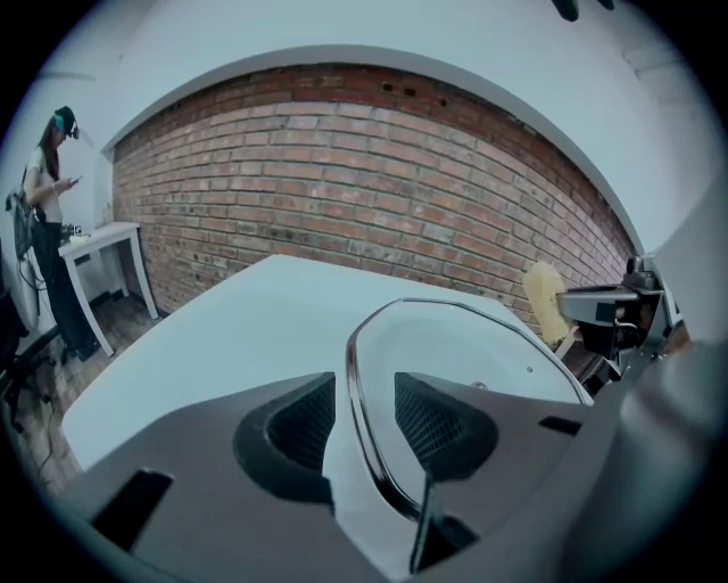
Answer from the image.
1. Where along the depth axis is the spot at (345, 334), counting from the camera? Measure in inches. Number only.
10.0
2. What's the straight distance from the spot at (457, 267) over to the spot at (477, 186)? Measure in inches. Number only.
11.9
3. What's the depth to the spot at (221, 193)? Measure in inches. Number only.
20.7
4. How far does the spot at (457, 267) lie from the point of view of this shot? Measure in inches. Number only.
23.9
